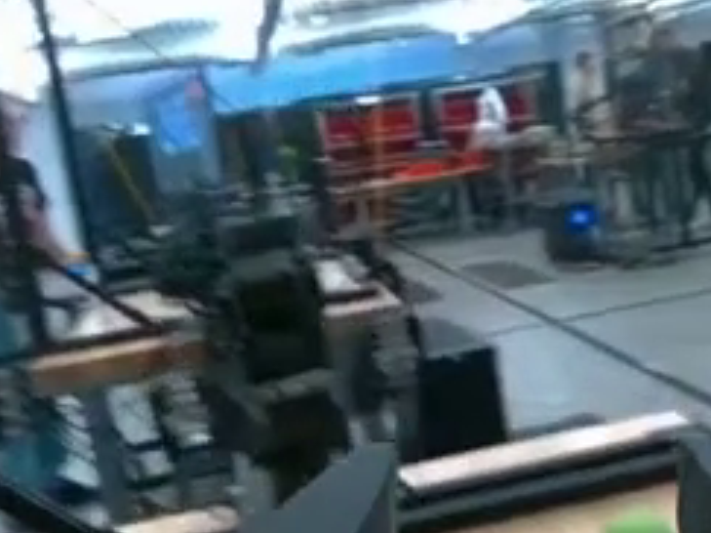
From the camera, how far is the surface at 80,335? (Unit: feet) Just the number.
7.1
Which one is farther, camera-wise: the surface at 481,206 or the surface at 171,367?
surface at 481,206
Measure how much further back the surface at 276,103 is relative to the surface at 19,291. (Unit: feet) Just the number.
10.0
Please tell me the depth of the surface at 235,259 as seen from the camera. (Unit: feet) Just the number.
2.3
